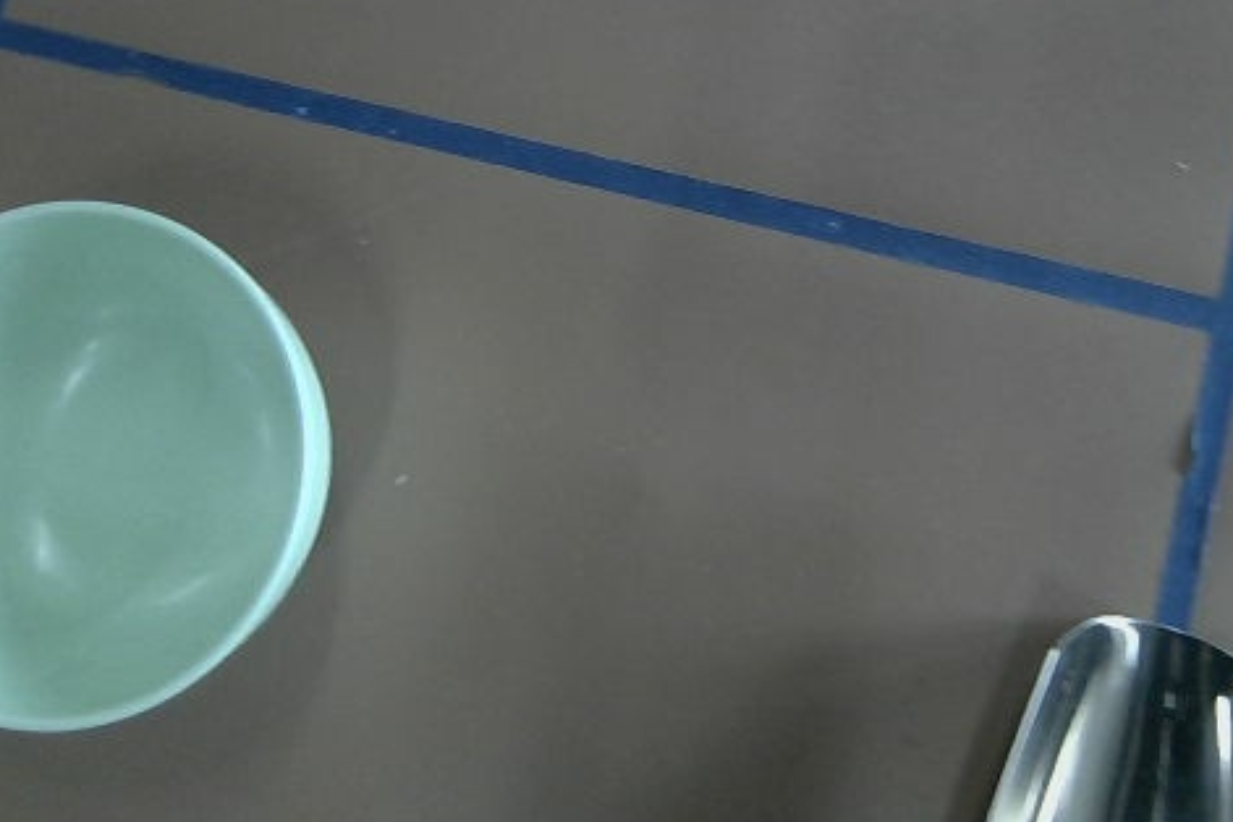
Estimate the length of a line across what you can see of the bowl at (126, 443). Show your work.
True size ≈ 13.5 cm
Edge pixels: (121, 205), (121, 718)
Apparent size = 718 - 205 = 513 px
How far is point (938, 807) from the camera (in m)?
0.338
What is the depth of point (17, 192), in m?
0.385
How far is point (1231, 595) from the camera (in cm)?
34.1
